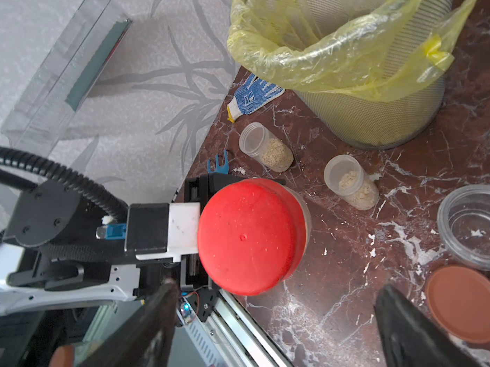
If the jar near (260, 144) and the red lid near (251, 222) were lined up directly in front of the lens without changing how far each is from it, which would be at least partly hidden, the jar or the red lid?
the jar
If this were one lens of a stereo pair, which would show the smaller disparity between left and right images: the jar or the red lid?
the jar
